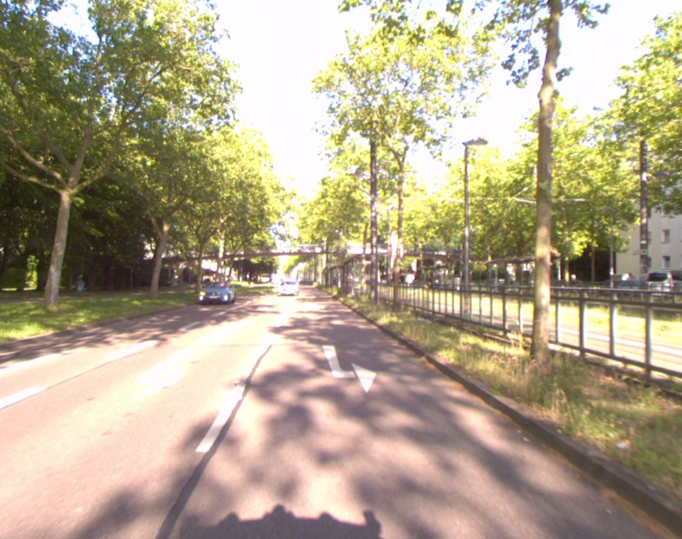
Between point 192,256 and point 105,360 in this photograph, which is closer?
point 105,360

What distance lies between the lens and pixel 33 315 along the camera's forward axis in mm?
17995

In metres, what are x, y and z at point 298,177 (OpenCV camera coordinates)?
(-3.55, -7.25, 42.36)

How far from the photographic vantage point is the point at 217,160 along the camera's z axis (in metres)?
27.6

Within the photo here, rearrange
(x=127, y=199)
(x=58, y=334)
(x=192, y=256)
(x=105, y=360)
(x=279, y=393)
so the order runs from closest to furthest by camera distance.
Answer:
(x=279, y=393)
(x=105, y=360)
(x=58, y=334)
(x=127, y=199)
(x=192, y=256)

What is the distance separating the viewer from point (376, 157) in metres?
27.7

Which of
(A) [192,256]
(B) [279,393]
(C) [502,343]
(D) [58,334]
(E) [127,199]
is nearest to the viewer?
(B) [279,393]

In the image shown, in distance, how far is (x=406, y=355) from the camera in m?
11.0

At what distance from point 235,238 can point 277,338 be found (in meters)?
53.7

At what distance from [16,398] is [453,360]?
6.82 m

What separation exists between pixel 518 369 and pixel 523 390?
181cm

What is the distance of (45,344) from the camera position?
1376 centimetres

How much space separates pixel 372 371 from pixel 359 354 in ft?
6.92

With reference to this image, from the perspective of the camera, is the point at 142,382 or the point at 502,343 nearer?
the point at 142,382

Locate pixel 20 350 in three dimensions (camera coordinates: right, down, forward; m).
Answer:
(-7.78, 1.96, 12.45)

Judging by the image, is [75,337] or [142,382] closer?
[142,382]

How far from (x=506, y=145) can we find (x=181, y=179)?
40.4 meters

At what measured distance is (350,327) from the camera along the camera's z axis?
1692 centimetres

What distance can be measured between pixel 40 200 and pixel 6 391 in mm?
31077

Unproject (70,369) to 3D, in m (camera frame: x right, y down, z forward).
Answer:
(-5.24, 1.92, 10.01)

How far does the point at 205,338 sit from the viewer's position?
14.8 metres

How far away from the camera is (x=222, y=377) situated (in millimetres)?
9028

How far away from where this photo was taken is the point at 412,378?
8.62 meters
